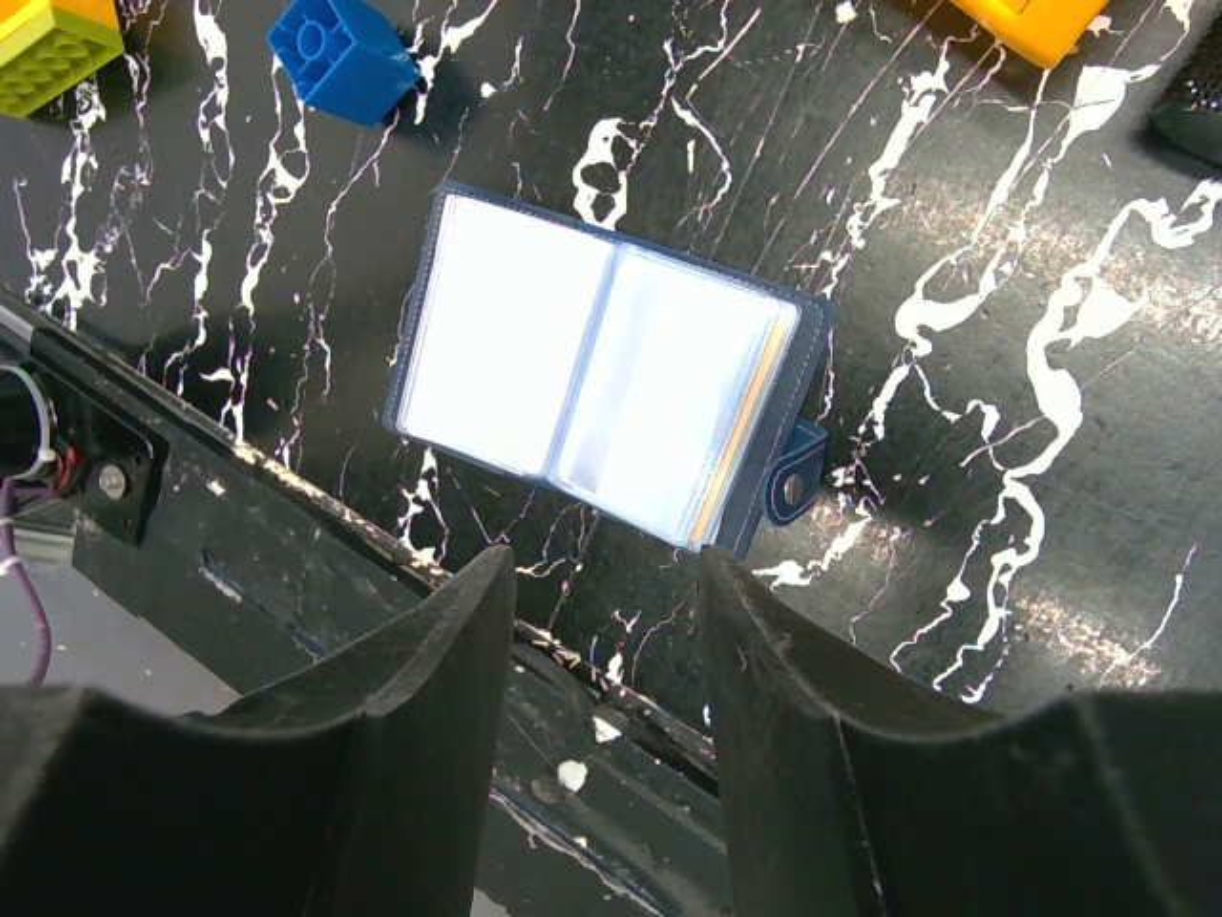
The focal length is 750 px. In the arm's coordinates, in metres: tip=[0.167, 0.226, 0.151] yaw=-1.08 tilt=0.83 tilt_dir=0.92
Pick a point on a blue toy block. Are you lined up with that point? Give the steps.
Blue toy block: pixel (340, 52)
Spot straight below the gripper: (762, 478)
Error right in the image: about -0.154 m
Error up in the image: about 0.156 m
Image right, in the arm's axes = (cos(yaw), sin(yaw)) = (cos(-1.08), sin(-1.08)) = (0.471, -0.882)
Image up, in the arm's axes = (-sin(yaw), cos(yaw)) = (0.882, 0.471)
Move = error right * image right + error up * image up = -0.154 * (0.471, -0.882) + 0.156 * (0.882, 0.471) = (0.065, 0.209) m
New position = tip + move = (0.167, 0.226) + (0.065, 0.209) = (0.232, 0.435) m
Distance to move = sqrt(0.065^2 + 0.209^2) = 0.219 m
Lined up (within 0.02 m)? 0.219 >= 0.02, so no
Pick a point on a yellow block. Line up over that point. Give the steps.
Yellow block: pixel (1041, 29)
Spot straight below the gripper: (762, 478)
Error right in the image: about 0.077 m
Error up in the image: about 0.125 m
Image right, in the arm's axes = (cos(yaw), sin(yaw)) = (cos(-1.08), sin(-1.08)) = (0.471, -0.882)
Image up, in the arm's axes = (-sin(yaw), cos(yaw)) = (0.882, 0.471)
Move = error right * image right + error up * image up = 0.077 * (0.471, -0.882) + 0.125 * (0.882, 0.471) = (0.147, -0.009) m
New position = tip + move = (0.167, 0.226) + (0.147, -0.009) = (0.314, 0.217) m
Distance to move = sqrt(0.147^2 + (-0.009)^2) = 0.147 m
Already lined up (within 0.02 m)? 0.147 >= 0.02, so no
